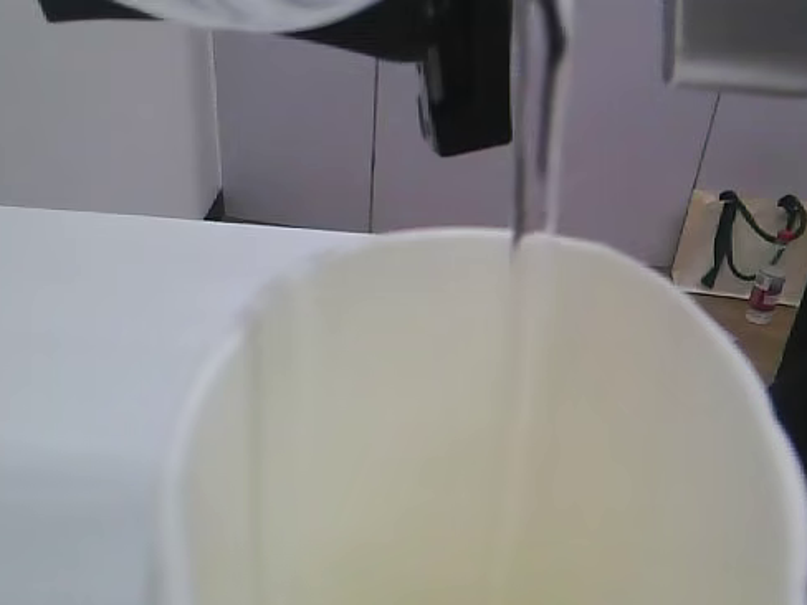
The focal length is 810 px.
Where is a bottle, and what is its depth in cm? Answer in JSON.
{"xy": [768, 285], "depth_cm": 213.2}
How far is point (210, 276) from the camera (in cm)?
41.8
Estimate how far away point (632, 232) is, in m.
2.17
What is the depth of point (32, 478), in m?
0.28
